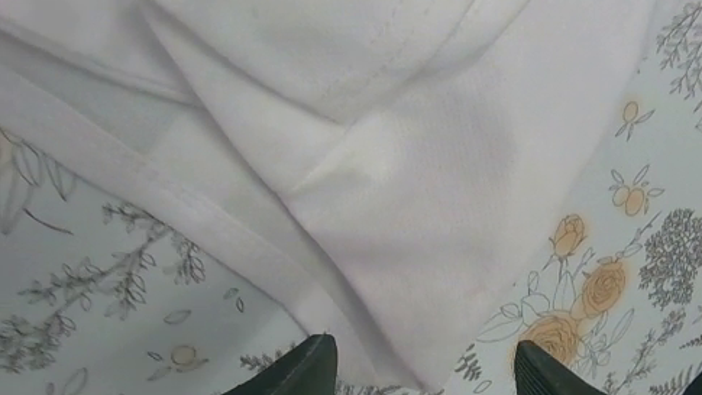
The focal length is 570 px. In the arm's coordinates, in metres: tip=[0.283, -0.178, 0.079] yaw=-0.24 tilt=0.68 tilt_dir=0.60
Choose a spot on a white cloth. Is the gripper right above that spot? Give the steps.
White cloth: at (419, 84)
Going straight down, the gripper lands at: (345, 280)
Offset right in the picture ≈ 0.024 m
Offset up in the picture ≈ 0.063 m
Picture right, in the arm's axes = (cos(yaw), sin(yaw)) = (cos(-0.24), sin(-0.24)) = (0.971, -0.238)
Picture up, in the arm's axes = (-sin(yaw), cos(yaw)) = (0.238, 0.971)
Move = offset right × picture right + offset up × picture up = 0.024 × (0.971, -0.238) + 0.063 × (0.238, 0.971) = (0.038, 0.055) m
New position = tip + move = (0.283, -0.178) + (0.038, 0.055) = (0.321, -0.123) m
Distance to move = √(0.038² + 0.055²) = 0.067 m
Lined up (within 0.02 m)? 0.067 ≥ 0.02, so no
